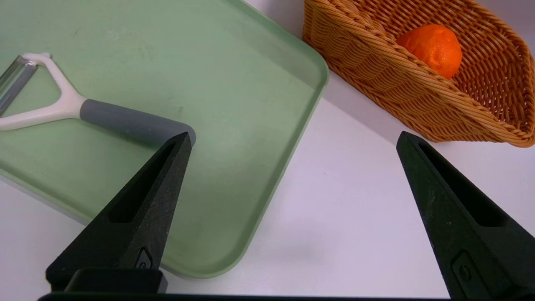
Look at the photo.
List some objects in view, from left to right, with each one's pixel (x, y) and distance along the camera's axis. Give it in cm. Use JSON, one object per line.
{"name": "vegetable peeler", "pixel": [155, 130], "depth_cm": 20.9}
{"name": "green tray", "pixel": [249, 89], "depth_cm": 27.8}
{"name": "orange fruit", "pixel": [436, 45], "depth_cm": 28.2}
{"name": "brown wicker basket", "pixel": [490, 97], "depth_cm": 33.6}

